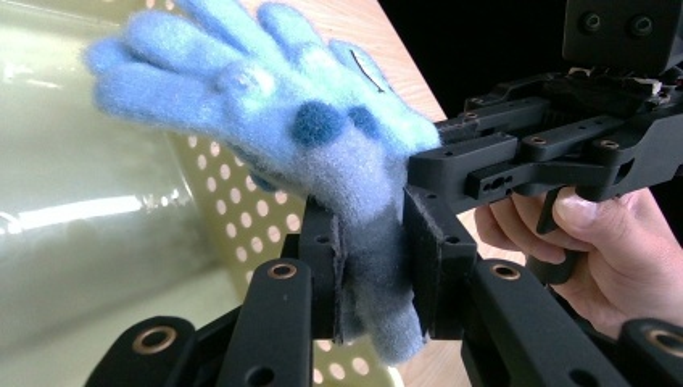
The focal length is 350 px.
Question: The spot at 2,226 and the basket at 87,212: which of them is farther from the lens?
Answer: the basket at 87,212

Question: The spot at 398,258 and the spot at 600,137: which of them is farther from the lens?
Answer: the spot at 600,137

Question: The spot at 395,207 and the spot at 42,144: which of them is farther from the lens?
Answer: the spot at 42,144

